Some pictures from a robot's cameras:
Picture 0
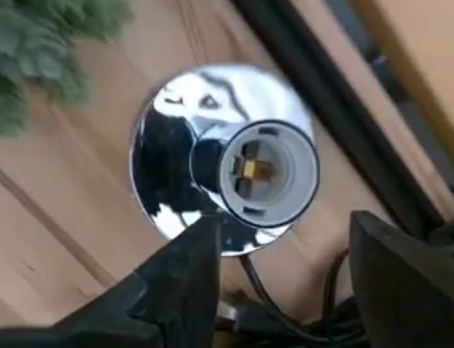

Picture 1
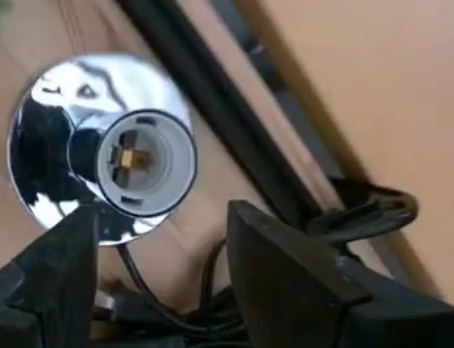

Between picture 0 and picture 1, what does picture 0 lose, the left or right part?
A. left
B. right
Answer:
B
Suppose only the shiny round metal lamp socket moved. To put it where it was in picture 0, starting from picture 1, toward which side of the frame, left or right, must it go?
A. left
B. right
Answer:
B
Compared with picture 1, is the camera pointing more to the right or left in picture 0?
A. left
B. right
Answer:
A
